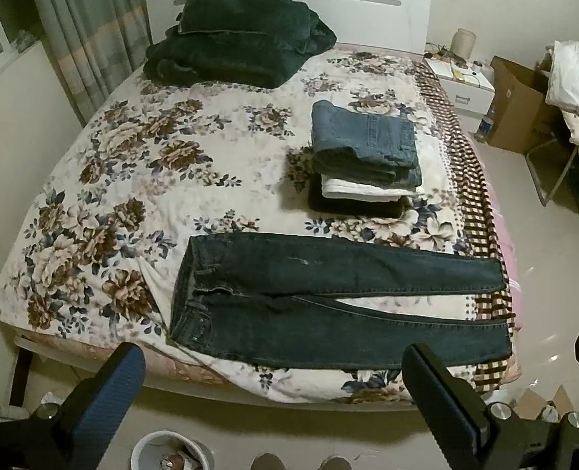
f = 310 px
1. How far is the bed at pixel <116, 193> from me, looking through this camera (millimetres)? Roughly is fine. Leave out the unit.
946
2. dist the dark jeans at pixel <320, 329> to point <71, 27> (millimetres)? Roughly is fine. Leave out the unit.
1727
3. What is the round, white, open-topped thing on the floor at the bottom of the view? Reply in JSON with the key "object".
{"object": "trash bin"}
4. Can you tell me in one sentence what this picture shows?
A robot's two dark gripper fingers are in front of a bed with a floral cover, on which a pair of dark jeans is laid out beside a stack of folded clothes, with dark pillows at the head and a small white nightstand to the right.
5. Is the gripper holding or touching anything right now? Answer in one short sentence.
No, the gripper isn't holding or touching anything.
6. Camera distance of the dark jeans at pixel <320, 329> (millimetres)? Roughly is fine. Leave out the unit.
719
